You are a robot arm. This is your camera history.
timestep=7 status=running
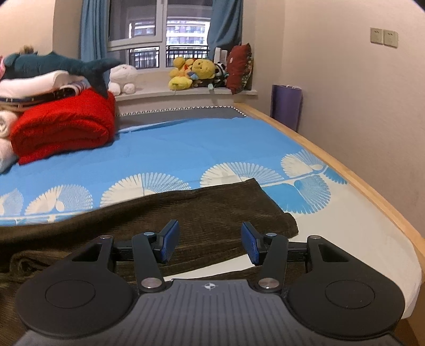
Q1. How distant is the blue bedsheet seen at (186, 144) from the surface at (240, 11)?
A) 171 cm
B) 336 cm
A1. A)

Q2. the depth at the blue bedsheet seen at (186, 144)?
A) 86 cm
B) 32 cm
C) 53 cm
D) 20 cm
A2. A)

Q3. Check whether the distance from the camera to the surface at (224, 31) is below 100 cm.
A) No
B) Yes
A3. A)

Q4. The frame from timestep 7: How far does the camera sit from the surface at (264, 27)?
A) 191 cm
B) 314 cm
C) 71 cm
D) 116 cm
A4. D)

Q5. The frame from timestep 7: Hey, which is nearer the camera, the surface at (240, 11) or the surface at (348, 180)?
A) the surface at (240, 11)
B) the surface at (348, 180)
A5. B)

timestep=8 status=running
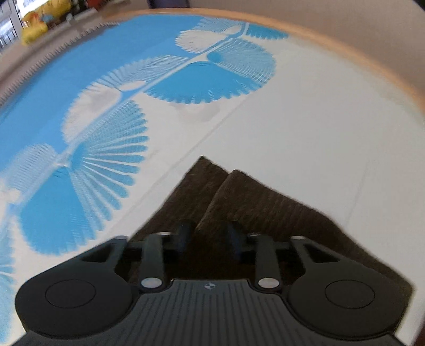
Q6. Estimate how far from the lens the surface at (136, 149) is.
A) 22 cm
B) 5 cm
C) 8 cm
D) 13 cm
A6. A)

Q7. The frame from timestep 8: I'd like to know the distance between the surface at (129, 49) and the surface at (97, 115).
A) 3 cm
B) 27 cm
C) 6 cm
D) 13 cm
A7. B)

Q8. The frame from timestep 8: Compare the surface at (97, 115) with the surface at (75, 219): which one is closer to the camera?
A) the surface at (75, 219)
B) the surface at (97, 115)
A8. A)

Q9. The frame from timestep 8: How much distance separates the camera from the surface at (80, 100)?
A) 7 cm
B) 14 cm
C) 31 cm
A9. C)

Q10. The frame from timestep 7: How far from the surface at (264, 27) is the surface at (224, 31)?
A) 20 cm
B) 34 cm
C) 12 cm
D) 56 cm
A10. D)

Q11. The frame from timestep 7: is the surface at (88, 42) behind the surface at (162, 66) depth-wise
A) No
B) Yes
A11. A)

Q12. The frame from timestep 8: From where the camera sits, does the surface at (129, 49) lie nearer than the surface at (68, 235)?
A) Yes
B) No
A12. B)

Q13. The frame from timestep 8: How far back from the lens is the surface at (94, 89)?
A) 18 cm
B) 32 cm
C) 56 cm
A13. B)

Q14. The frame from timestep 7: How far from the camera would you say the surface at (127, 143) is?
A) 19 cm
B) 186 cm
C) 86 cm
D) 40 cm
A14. C)

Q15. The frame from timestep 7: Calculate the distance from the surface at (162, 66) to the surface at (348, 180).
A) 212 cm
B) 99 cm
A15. A)

